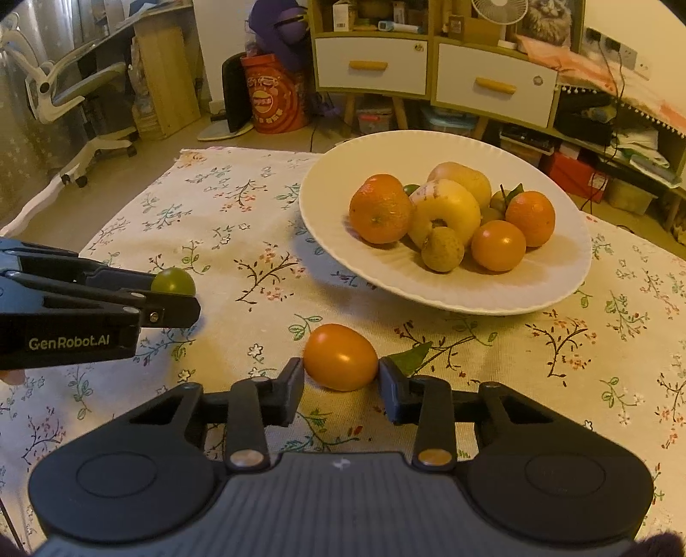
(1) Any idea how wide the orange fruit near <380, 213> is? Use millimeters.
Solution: ~38 millimeters
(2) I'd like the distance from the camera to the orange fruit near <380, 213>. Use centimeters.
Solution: ~17.5 centimeters
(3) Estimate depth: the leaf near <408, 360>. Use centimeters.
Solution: ~17.0 centimeters
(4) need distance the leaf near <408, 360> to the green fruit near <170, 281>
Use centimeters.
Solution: ~14.0 centimeters
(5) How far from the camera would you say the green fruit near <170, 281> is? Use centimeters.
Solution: ~16.2 centimeters
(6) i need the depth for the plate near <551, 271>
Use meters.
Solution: ~0.166 meters
